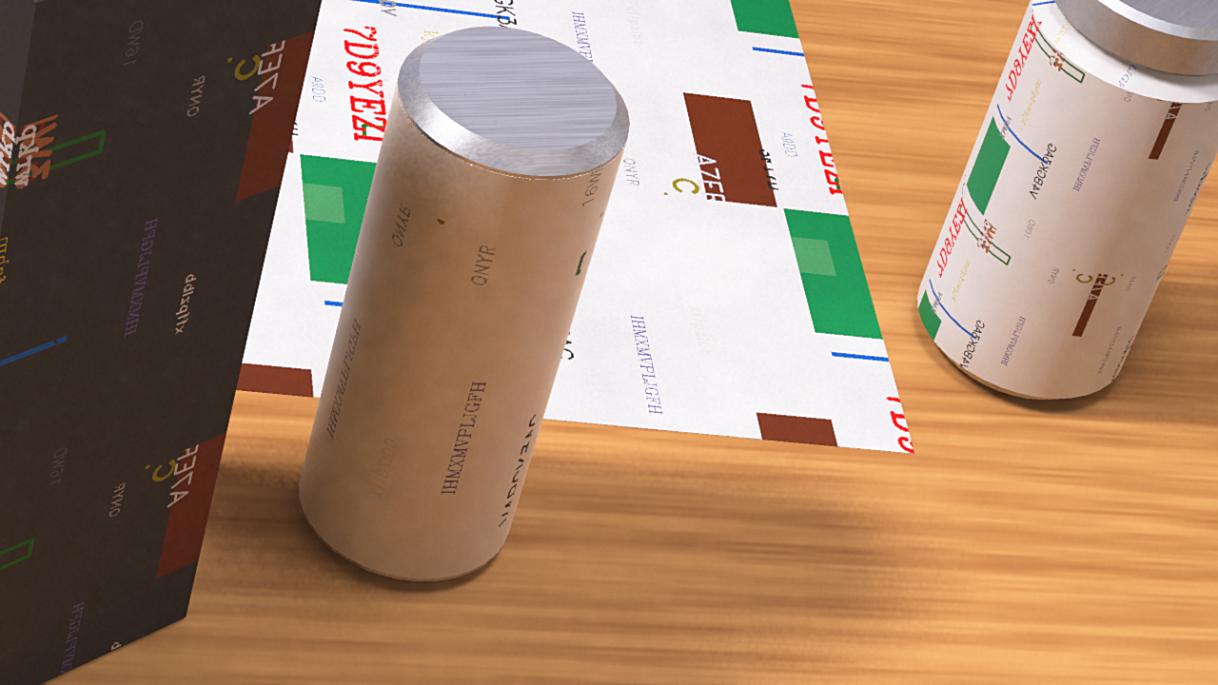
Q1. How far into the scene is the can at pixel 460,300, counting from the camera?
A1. about 738mm

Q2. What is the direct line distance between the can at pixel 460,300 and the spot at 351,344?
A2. about 39mm

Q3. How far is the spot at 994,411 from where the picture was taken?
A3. about 903mm

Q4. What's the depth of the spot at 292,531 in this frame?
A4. about 803mm

